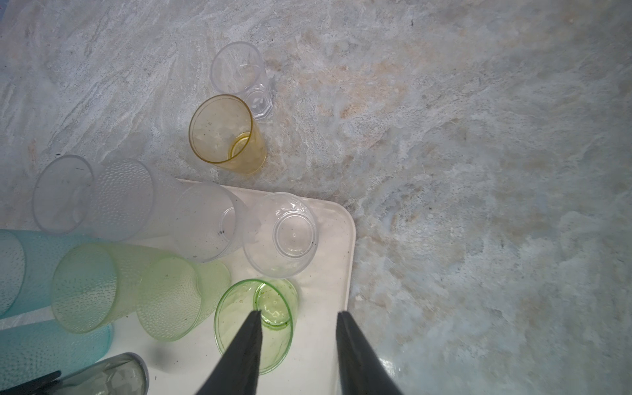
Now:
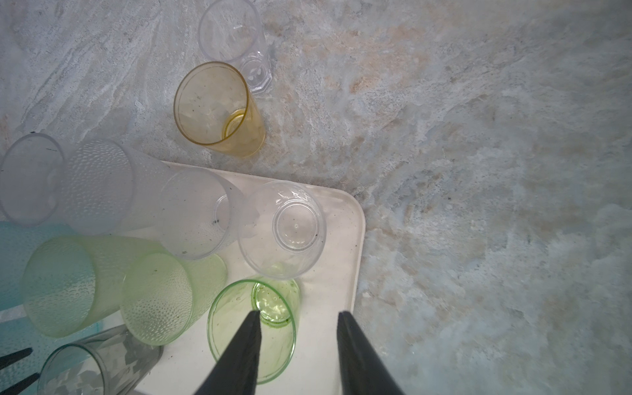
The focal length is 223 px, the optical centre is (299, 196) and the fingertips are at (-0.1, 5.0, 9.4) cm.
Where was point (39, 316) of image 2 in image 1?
[64, 316]
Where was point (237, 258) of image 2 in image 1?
[240, 265]
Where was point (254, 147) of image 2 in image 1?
[256, 165]
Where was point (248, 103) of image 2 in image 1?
[252, 128]
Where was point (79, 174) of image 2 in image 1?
[105, 189]
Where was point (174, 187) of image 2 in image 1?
[187, 200]
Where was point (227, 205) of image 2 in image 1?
[233, 215]
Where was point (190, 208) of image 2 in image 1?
[200, 218]
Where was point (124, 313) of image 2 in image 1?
[139, 311]
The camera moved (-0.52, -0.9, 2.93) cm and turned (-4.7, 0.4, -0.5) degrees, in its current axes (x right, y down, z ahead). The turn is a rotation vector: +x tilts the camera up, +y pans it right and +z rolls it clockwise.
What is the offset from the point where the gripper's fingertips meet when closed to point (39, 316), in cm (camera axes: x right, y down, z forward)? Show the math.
Same point in image 1: (64, 316)
Lens distortion: small
With the camera's turn undone = (64, 316) rotated by (4.7, -0.4, 0.5) degrees = (69, 292)
Disparity in x = 69 - 39 = 30 px
Pixels from centre = 69 - 299 = -230 px
Depth = (focal length * move right - pixels from centre * move ahead) / disparity = (223 * (-0.52) - (-230) * 2.93) / 30 = (-115.96 - (-673.9)) / 30 = 557.94 / 30 = 18.6 cm
Right of the camera ≈ -21.8 cm
Down from the camera ≈ 9.5 cm
Offset = (right, down, depth) - fingertips = (-21.8, 9.5, 18.6) - (-0.1, 5.0, 9.4) = (-21.7, 4.5, 9.2) cm
Is that point where the fingertips would close? no
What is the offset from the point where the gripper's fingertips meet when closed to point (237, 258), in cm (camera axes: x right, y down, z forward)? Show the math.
Same point in image 1: (240, 265)
Lens distortion: small, but non-square pixels can throw off triangulation
Depth ≈ 26.4 cm
Right of the camera ≈ -7.4 cm
Down from the camera ≈ 6.8 cm
Offset = (right, down, depth) - fingertips = (-7.4, 6.8, 26.4) - (-0.1, 5.0, 9.4) = (-7.3, 1.8, 17.0) cm
Is that point where the fingertips would close? no
